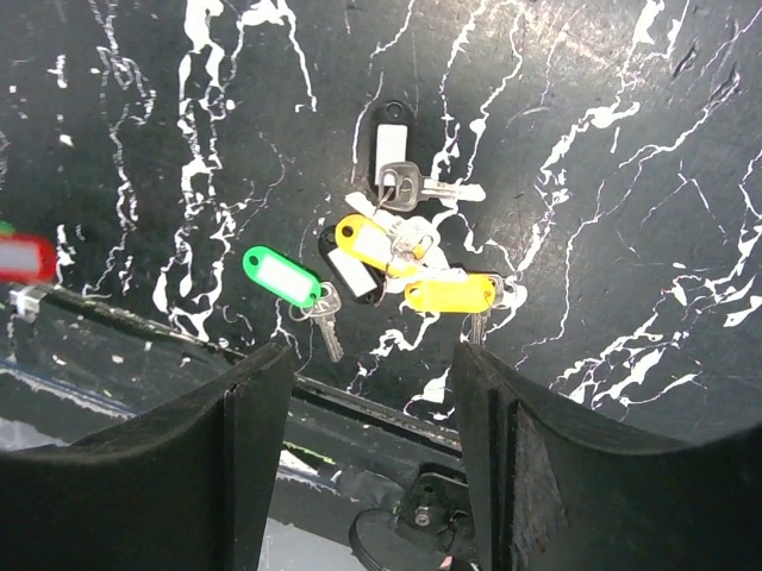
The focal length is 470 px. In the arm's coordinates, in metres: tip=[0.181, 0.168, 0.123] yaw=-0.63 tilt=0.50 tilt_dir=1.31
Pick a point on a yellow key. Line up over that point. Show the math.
Yellow key: at (361, 238)
Spot straight below the gripper: (400, 240)
Offset right in the picture ≈ -0.020 m
Offset up in the picture ≈ 0.000 m
Picture right, in the arm's axes = (cos(yaw), sin(yaw)) = (cos(-0.63), sin(-0.63)) = (0.808, -0.589)
Picture up, in the arm's axes = (-sin(yaw), cos(yaw)) = (0.589, 0.808)
Move = offset right × picture right + offset up × picture up = -0.020 × (0.808, -0.589) + 0.000 × (0.589, 0.808) = (-0.016, 0.012) m
Goal = tip + move = (0.181, 0.168) + (-0.016, 0.012) = (0.165, 0.180) m
Distance to move = √((-0.016)² + 0.012²) = 0.02000 m
Lined up already (within 0.02 m)? 0.02000 ≥ 0.02, so no
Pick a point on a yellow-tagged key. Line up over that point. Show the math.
Yellow-tagged key: at (472, 296)
Spot straight below the gripper: (400, 240)
Offset right in the picture ≈ 0.040 m
Offset up in the picture ≈ -0.029 m
Picture right, in the arm's axes = (cos(yaw), sin(yaw)) = (cos(-0.63), sin(-0.63)) = (0.808, -0.589)
Picture up, in the arm's axes = (-sin(yaw), cos(yaw)) = (0.589, 0.808)
Move = offset right × picture right + offset up × picture up = 0.040 × (0.808, -0.589) + (-0.029) × (0.589, 0.808) = (0.015, -0.047) m
Goal = tip + move = (0.181, 0.168) + (0.015, -0.047) = (0.196, 0.121) m
Distance to move = √(0.015² + (-0.047)²) = 0.049 m
Lined up already (within 0.02 m)? 0.049 ≥ 0.02, so no
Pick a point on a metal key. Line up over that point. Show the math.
Metal key: at (411, 187)
Spot straight below the gripper: (400, 240)
Offset right in the picture ≈ 0.005 m
Offset up in the picture ≈ 0.029 m
Picture right, in the arm's axes = (cos(yaw), sin(yaw)) = (cos(-0.63), sin(-0.63)) = (0.808, -0.589)
Picture up, in the arm's axes = (-sin(yaw), cos(yaw)) = (0.589, 0.808)
Move = offset right × picture right + offset up × picture up = 0.005 × (0.808, -0.589) + 0.029 × (0.589, 0.808) = (0.021, 0.020) m
Goal = tip + move = (0.181, 0.168) + (0.021, 0.020) = (0.202, 0.188) m
Distance to move = √(0.021² + 0.020²) = 0.029 m
Lined up already (within 0.02 m)? 0.029 ≥ 0.02, so no
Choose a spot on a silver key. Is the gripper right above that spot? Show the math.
Silver key: at (324, 309)
Spot straight below the gripper: (400, 240)
Offset right in the picture ≈ -0.042 m
Offset up in the picture ≈ -0.046 m
Picture right, in the arm's axes = (cos(yaw), sin(yaw)) = (cos(-0.63), sin(-0.63)) = (0.808, -0.589)
Picture up, in the arm's axes = (-sin(yaw), cos(yaw)) = (0.589, 0.808)
Move = offset right × picture right + offset up × picture up = -0.042 × (0.808, -0.589) + (-0.046) × (0.589, 0.808) = (-0.061, -0.012) m
Goal = tip + move = (0.181, 0.168) + (-0.061, -0.012) = (0.120, 0.156) m
Distance to move = √((-0.061)² + (-0.012)²) = 0.062 m
Lined up (within 0.02 m)? 0.062 ≥ 0.02, so no
